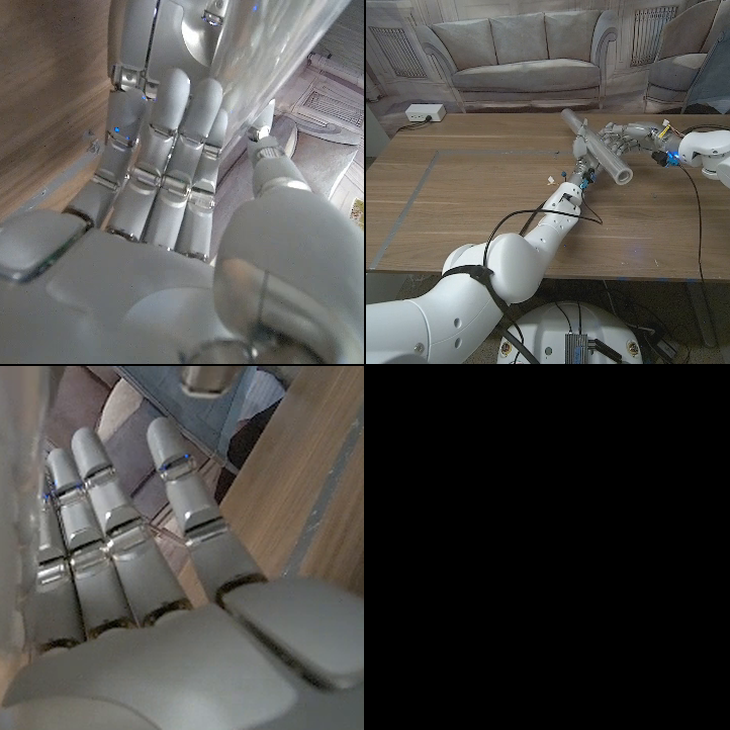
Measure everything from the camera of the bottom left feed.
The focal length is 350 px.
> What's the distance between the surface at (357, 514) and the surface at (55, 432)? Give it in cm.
Estimated: 45.6 cm.
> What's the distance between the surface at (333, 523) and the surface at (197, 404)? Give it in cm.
Estimated: 44.5 cm.
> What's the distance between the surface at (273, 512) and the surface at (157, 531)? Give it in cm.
Estimated: 20.5 cm.
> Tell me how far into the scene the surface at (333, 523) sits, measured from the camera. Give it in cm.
Roughly 30.5 cm.
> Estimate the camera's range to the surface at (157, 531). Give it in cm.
The depth is 57.3 cm.
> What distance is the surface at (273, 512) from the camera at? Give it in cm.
Maybe 40.9 cm.
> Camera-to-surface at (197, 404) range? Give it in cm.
Somewhere near 68.1 cm.
